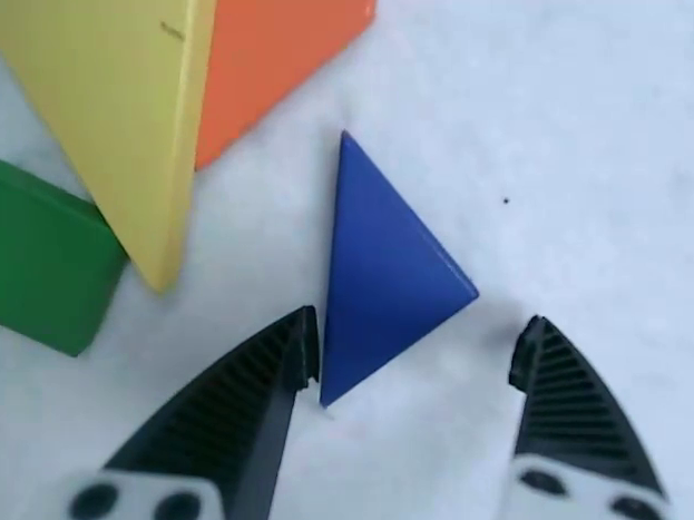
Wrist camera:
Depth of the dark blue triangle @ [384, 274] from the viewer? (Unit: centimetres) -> It's about 11.0 cm away.
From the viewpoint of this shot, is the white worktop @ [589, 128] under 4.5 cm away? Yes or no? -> no
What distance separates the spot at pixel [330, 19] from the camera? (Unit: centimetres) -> 9.2 cm from the camera.
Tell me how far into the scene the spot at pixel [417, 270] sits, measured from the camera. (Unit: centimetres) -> It's roughly 11.0 cm from the lens.
